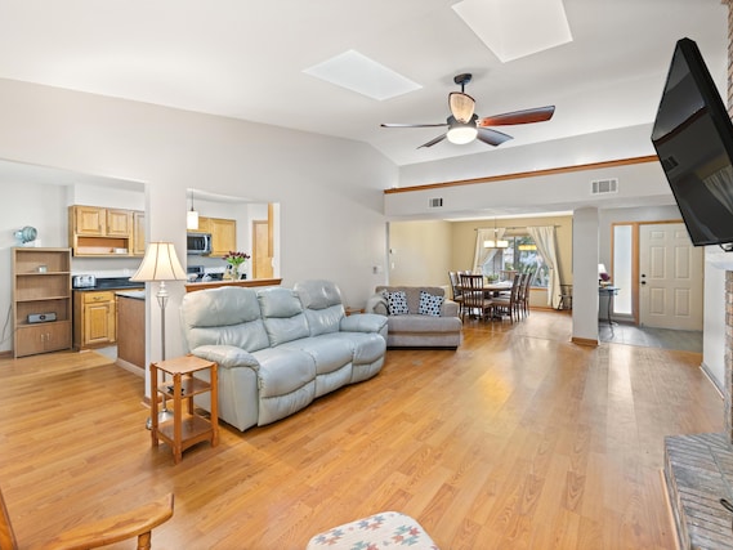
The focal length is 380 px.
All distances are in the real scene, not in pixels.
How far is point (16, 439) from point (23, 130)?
226 centimetres

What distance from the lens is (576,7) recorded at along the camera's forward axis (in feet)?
8.80

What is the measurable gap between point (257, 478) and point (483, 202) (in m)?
4.85

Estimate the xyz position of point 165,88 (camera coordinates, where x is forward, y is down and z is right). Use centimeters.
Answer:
(306, -156, -168)

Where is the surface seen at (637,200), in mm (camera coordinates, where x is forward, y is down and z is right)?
(4909, -944, 3404)

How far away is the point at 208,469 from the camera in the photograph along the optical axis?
2.37 m

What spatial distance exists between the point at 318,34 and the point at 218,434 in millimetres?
2959

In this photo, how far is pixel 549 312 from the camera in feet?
29.8

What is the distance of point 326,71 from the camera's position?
331 centimetres

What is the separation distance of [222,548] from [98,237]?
554cm

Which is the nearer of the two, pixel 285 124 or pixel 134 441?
pixel 134 441

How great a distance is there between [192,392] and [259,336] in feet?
3.18

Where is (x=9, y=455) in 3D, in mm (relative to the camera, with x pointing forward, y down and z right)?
(2452, 1224, -2424)

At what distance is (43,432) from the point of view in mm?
2784

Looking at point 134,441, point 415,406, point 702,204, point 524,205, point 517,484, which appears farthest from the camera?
point 524,205

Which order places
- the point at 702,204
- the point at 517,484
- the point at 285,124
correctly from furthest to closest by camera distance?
the point at 285,124, the point at 517,484, the point at 702,204

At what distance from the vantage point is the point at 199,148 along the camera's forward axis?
3706mm

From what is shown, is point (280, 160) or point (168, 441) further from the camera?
point (280, 160)

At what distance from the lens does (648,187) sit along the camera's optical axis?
4677 mm

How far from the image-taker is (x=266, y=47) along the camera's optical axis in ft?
8.89

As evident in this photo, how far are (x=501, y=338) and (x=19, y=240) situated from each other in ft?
23.8

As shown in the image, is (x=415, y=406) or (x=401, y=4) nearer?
(x=401, y=4)

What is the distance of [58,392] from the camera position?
360 centimetres
